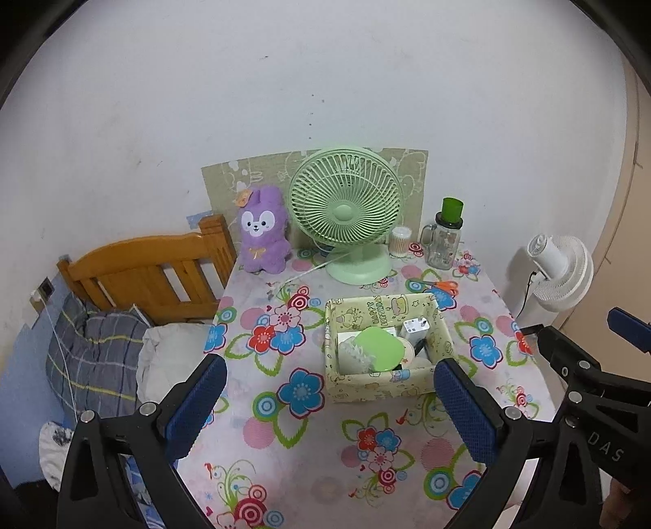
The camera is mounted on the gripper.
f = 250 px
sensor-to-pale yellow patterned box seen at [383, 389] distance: 34.5cm
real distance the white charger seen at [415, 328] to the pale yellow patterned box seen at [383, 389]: 13.1cm
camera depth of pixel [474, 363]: 41.3cm
